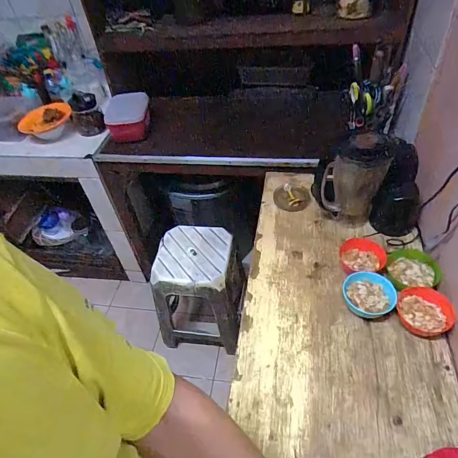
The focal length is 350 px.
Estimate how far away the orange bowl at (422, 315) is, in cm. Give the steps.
Edges: (397, 312), (454, 312)
True span ≈ 12.6 cm
Span in the image = 454 − 397 = 57 px
Depth = focal length × true span ÷ span in the image = 350 × 12.6 ÷ 57 = 77.4 cm
